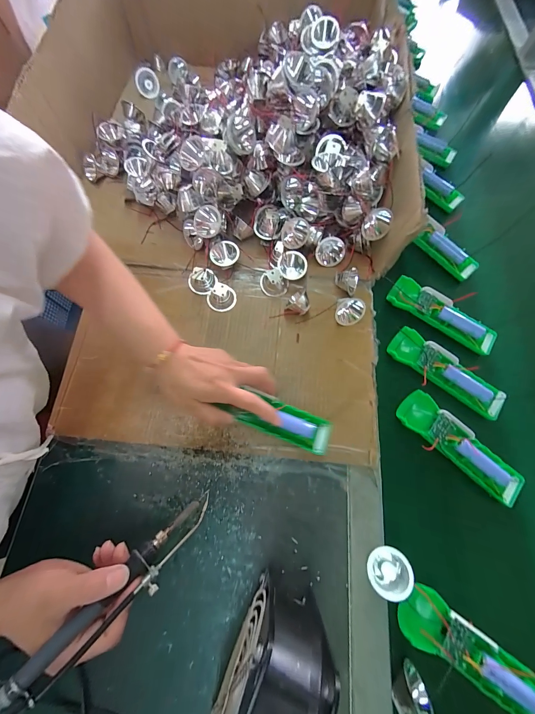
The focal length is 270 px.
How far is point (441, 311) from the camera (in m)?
0.399
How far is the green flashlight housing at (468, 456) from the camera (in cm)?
34.5
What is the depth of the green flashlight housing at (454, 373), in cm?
37.7
